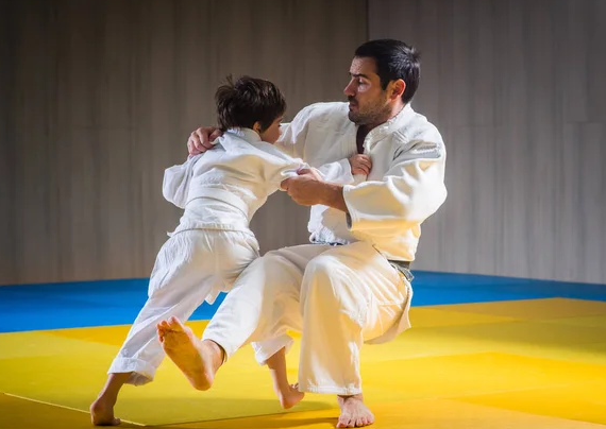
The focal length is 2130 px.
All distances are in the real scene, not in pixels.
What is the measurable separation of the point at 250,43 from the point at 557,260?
4.58 meters

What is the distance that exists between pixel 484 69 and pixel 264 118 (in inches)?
527

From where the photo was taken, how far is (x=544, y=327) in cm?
1275

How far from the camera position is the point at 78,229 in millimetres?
20564

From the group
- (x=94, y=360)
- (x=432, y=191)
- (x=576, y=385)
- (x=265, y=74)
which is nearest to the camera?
(x=432, y=191)

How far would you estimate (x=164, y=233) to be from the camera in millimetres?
21408

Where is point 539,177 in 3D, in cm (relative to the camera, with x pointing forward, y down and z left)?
(1992, -34, -221)

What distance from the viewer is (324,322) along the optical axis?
22.9 feet

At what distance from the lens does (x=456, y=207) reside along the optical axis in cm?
2161

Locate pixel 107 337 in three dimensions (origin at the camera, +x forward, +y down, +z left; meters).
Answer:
(12.25, 0.71, 1.12)

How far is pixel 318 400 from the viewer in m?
8.02

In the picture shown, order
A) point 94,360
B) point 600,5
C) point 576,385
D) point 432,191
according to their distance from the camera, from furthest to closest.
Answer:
point 600,5
point 94,360
point 576,385
point 432,191

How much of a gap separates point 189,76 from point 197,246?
574 inches

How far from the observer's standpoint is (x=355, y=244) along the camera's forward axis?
7.36 m

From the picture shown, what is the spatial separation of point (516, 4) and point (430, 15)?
195 centimetres

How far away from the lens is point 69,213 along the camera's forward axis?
20.5 meters

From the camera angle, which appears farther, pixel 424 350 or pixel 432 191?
pixel 424 350

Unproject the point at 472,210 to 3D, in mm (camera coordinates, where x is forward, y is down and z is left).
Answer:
(21254, -37, -1693)

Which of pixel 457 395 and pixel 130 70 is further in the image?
pixel 130 70

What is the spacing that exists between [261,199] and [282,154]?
24 centimetres

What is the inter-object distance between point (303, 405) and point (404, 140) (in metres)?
1.06

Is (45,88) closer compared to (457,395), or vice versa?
(457,395)

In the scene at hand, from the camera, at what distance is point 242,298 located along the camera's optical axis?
693 cm
